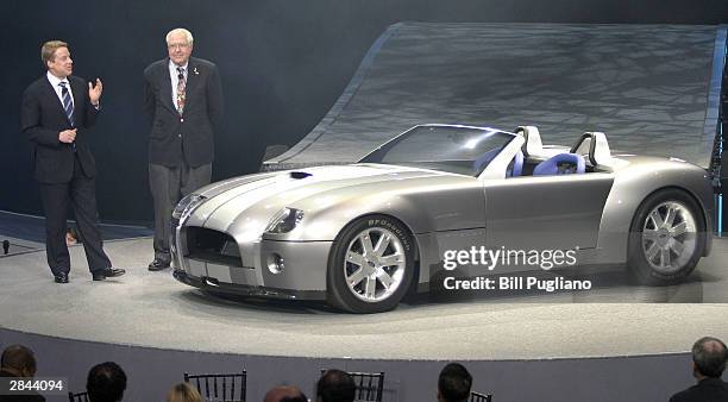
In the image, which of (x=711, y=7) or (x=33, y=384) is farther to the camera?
(x=711, y=7)

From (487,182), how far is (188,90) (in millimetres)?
2992

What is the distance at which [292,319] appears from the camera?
1437 cm

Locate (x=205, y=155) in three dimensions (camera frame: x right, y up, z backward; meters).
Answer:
(-1.09, 0.32, -17.35)

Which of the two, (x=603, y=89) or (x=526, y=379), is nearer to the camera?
(x=526, y=379)

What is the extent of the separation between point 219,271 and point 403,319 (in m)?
1.12

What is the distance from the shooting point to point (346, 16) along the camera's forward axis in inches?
1280

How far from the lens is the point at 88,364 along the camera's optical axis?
42.3 ft

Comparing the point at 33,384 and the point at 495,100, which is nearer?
the point at 33,384

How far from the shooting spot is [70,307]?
14.9 m

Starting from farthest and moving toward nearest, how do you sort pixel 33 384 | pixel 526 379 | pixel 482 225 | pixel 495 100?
pixel 495 100 > pixel 482 225 > pixel 526 379 > pixel 33 384

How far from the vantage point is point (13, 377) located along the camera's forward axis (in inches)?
366

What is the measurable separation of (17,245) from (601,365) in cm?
1455

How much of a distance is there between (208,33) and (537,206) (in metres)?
15.4

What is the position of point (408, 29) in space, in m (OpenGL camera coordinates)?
(0.61, 2.34, -34.37)

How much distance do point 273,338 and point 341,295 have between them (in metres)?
0.93

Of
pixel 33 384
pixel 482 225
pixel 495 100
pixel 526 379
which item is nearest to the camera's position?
pixel 33 384

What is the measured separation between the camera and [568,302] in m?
15.4

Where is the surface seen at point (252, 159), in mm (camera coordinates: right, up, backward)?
(-1267, 467, -28733)

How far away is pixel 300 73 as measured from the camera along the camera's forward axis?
102 ft

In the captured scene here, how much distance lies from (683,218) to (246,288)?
3.27 meters

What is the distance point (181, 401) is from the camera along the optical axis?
320 inches

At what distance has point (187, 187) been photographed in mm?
17367
